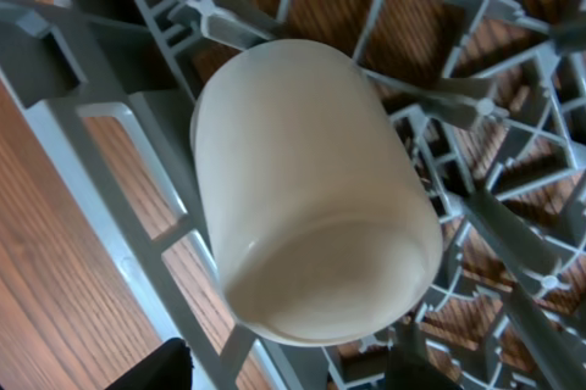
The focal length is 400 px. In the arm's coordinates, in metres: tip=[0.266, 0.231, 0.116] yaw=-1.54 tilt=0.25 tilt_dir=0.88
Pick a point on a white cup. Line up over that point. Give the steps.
White cup: pixel (325, 226)
Where the gripper would land: (294, 332)
Offset right in the image ≈ 0.007 m
Offset up in the image ≈ 0.031 m
Image right, in the arm's axes = (cos(yaw), sin(yaw)) = (cos(-1.54), sin(-1.54)) = (0.031, -1.000)
Image up, in the arm's axes = (-sin(yaw), cos(yaw)) = (1.000, 0.031)
Move = offset right * image right + offset up * image up = 0.007 * (0.031, -1.000) + 0.031 * (1.000, 0.031) = (0.031, -0.006) m
Target = tip + move = (0.266, 0.231) + (0.031, -0.006) = (0.297, 0.225) m
Length of the move = sqrt(0.031^2 + (-0.006)^2) = 0.032 m
Lined up before moving (within 0.02 m)? 0.032 >= 0.02, so no
